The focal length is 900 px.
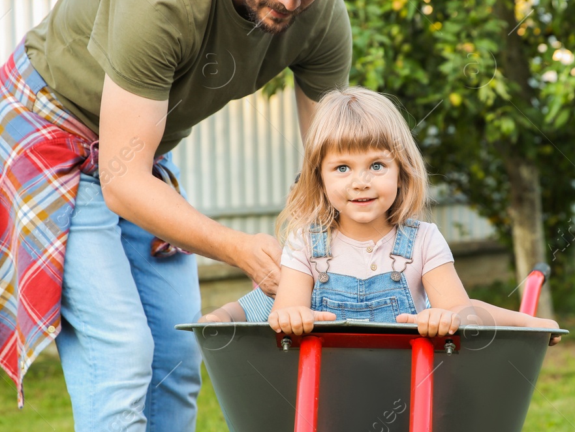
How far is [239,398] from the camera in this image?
5.22ft

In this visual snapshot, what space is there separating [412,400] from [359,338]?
0.13 meters

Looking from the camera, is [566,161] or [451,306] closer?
[451,306]

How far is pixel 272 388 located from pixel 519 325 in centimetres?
49

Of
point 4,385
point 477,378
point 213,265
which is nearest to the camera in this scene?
point 477,378

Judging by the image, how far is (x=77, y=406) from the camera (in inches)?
69.9

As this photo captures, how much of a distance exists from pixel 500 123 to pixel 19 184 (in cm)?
307

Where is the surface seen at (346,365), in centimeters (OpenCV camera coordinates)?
(10, 25, 150)

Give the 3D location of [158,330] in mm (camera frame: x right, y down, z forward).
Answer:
(-294, 261, 2077)

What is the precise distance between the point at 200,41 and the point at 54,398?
109 inches

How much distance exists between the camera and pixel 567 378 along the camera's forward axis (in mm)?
4418

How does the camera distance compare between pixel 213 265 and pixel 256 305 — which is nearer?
pixel 256 305

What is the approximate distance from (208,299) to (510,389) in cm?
381

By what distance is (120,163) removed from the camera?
170 cm

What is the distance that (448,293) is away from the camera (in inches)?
67.9

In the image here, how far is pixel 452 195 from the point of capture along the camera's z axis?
604cm

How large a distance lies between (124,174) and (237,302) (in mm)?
388

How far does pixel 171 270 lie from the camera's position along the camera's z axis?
211 centimetres

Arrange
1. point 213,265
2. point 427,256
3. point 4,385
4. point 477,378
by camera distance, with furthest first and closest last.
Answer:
1. point 213,265
2. point 4,385
3. point 427,256
4. point 477,378

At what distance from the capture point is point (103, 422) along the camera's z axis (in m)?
1.74

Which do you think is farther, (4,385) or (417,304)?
(4,385)

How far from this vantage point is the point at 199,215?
169cm

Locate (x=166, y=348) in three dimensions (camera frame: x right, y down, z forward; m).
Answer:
(-0.28, 0.30, 2.08)
